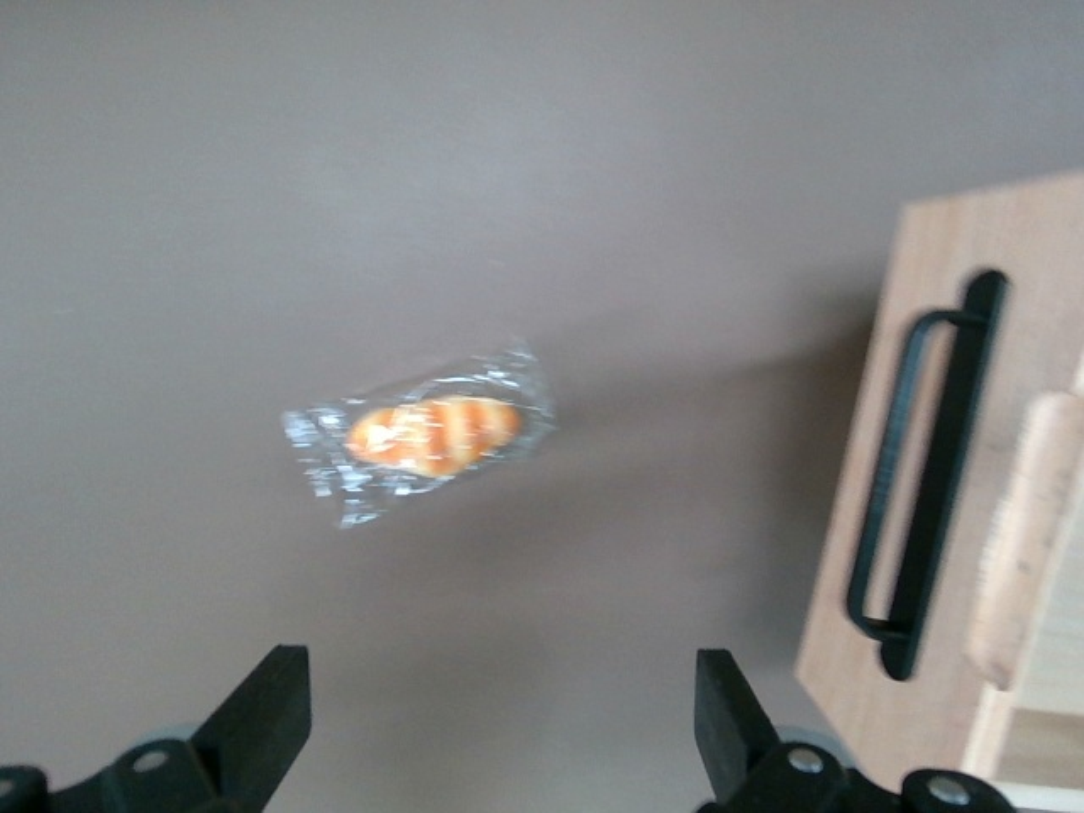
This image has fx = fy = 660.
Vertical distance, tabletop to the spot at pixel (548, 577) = 0.0 inches.
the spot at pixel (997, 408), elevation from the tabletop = 10.2 inches.
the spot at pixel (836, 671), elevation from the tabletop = 7.7 inches.
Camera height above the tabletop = 20.6 inches.
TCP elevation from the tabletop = 14.7 inches.
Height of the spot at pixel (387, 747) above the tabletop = 0.0 inches.
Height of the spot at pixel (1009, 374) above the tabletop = 10.3 inches.
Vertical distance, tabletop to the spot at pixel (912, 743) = 10.4 inches.
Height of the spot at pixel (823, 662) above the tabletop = 7.1 inches.
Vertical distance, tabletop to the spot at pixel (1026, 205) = 9.8 inches.
